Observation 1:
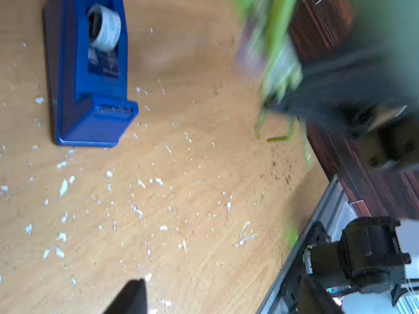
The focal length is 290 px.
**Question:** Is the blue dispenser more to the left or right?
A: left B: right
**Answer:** A

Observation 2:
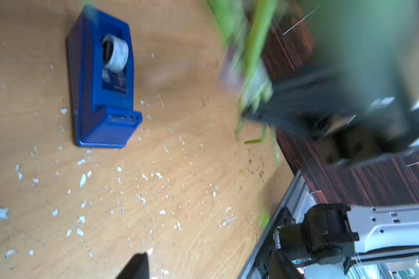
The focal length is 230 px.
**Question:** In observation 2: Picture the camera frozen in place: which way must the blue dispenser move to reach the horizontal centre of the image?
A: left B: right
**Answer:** B

